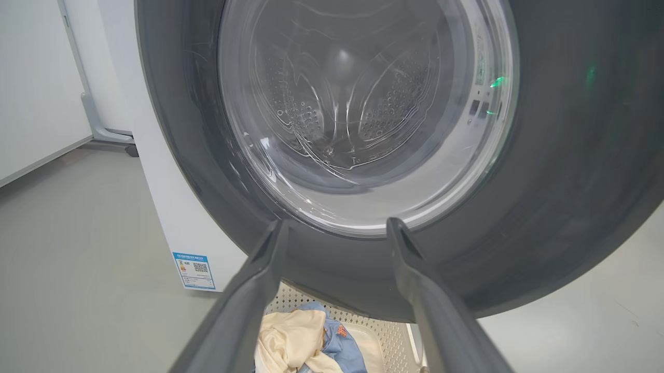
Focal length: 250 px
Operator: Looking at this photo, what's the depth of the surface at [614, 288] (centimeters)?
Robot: Roughly 77 cm
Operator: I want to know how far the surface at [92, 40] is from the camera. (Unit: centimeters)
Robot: Roughly 81 cm
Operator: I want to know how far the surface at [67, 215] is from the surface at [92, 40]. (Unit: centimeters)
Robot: Roughly 61 cm
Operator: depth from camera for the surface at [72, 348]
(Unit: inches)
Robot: Roughly 17 in
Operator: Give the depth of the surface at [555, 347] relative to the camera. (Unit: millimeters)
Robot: Roughly 572 mm
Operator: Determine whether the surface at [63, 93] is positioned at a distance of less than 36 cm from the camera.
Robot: No
